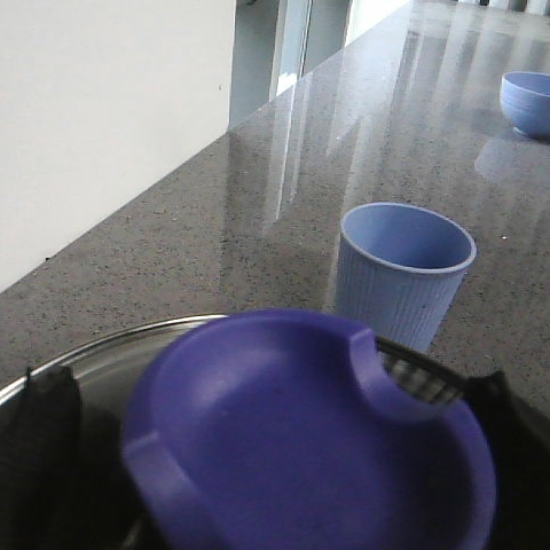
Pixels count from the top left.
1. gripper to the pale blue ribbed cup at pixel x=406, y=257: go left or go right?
right
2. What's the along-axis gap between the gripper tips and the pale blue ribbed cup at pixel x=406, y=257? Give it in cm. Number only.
26.4
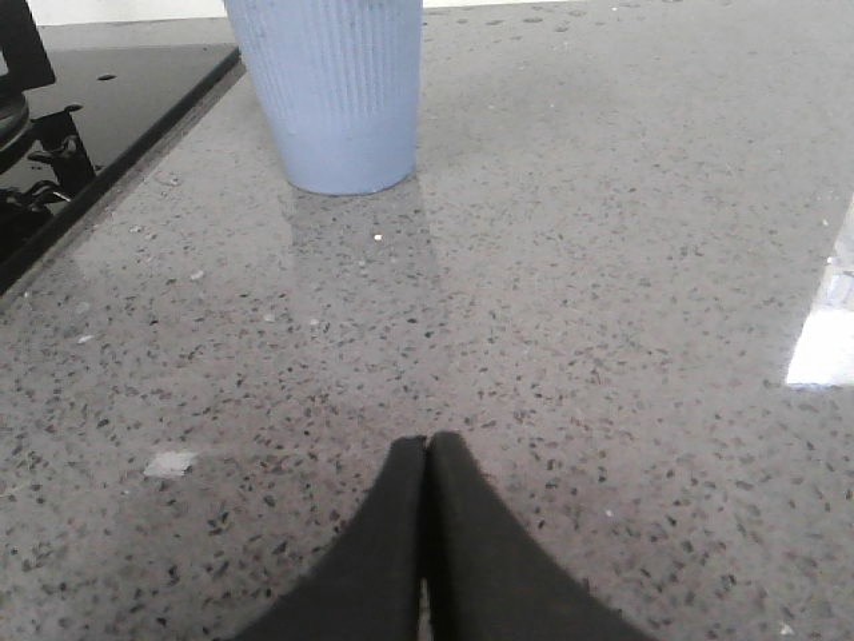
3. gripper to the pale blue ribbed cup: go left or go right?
left
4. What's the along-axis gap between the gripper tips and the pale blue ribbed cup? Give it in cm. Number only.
14.7
